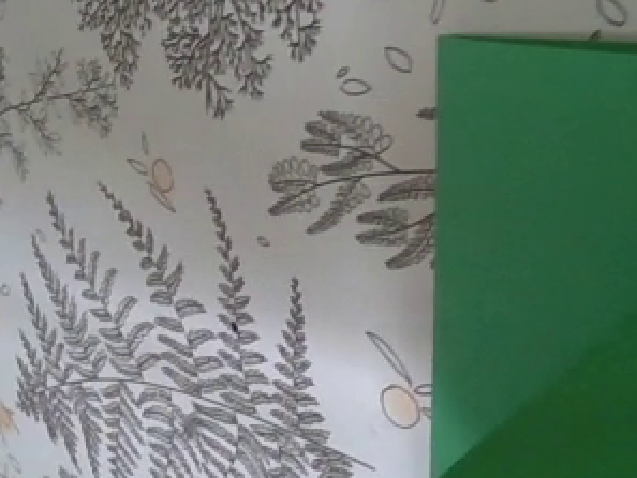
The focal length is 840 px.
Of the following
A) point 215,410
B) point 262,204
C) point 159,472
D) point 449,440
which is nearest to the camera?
point 449,440

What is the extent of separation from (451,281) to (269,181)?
4.4 centimetres

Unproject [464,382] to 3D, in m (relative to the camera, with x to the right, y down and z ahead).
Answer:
(0.023, 0.022, 0.129)

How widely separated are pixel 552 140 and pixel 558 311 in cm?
2.3

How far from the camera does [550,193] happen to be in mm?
110

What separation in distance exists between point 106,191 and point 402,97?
9.7cm

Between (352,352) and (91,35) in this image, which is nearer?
(352,352)

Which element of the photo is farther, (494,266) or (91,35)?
(91,35)

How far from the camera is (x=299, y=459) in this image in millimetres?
168

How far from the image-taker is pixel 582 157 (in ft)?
0.344

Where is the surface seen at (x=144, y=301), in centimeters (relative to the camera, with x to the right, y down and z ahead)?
(-4.1, 1.5, 19.9)

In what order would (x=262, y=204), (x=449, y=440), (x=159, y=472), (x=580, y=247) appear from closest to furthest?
(x=580, y=247) < (x=449, y=440) < (x=262, y=204) < (x=159, y=472)

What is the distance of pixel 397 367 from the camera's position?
14.1cm

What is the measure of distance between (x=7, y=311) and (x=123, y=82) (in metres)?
0.112

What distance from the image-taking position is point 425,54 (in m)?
0.122

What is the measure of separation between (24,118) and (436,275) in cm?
13.9

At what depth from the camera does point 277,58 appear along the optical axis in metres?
0.145

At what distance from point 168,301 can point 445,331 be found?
81 millimetres

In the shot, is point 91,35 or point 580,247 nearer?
point 580,247

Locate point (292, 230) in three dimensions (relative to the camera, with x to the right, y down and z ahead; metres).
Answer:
(-0.005, -0.002, 0.153)

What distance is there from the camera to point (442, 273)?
0.128m

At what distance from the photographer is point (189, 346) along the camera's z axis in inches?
7.42

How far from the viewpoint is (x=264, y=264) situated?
161 mm
